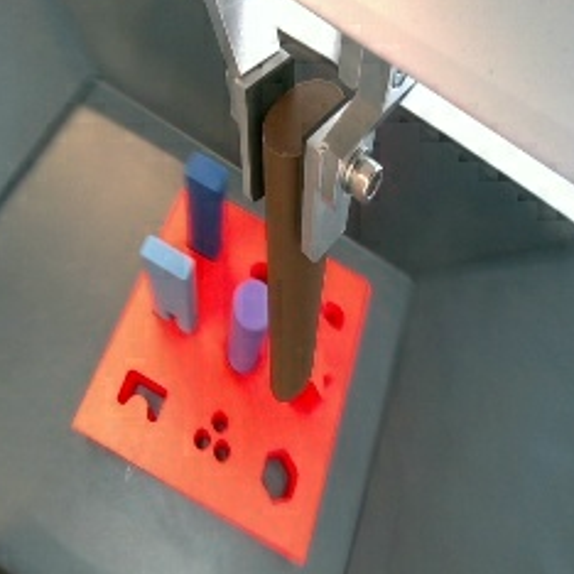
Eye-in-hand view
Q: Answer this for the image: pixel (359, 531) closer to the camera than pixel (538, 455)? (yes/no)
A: No.
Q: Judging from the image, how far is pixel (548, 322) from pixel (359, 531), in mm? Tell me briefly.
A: I'd say 247 mm.
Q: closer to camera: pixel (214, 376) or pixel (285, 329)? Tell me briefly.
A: Going with pixel (285, 329).
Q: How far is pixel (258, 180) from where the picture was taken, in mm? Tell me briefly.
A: Pixel (258, 180) sits about 154 mm away.
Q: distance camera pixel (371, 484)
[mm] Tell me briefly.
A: I'd say 414 mm.
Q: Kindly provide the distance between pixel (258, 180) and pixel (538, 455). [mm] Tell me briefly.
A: Straight line: 328 mm.
